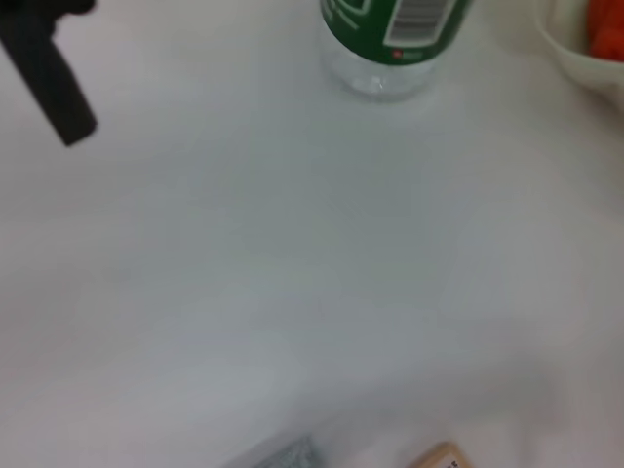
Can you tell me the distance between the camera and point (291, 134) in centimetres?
24.8

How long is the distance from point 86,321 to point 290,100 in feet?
0.395

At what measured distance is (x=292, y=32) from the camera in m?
0.265

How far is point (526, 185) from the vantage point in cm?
25.2

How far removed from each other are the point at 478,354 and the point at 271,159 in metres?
0.112

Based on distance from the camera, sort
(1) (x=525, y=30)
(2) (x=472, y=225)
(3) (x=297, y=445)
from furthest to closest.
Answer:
(1) (x=525, y=30)
(2) (x=472, y=225)
(3) (x=297, y=445)

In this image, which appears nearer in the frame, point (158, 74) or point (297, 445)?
point (297, 445)

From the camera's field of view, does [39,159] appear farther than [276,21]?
No

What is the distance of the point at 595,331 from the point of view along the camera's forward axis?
0.768 feet

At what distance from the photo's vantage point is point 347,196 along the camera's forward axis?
0.242m

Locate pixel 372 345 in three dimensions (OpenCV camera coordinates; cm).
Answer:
(2.0, 4.2, 22.3)

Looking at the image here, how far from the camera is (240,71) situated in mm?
256

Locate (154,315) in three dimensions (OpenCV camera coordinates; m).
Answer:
(-0.060, 0.029, 0.218)

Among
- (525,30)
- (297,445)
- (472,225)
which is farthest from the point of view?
(525,30)

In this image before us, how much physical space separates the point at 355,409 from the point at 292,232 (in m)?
0.071

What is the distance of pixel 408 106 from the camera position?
25.9cm

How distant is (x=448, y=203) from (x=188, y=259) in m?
0.108

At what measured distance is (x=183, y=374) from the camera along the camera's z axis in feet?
0.696

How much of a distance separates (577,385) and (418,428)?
64 mm

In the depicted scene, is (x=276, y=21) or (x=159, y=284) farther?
(x=276, y=21)

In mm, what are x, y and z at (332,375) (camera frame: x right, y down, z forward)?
(5, 52, 217)

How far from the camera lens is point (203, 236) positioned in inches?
9.05
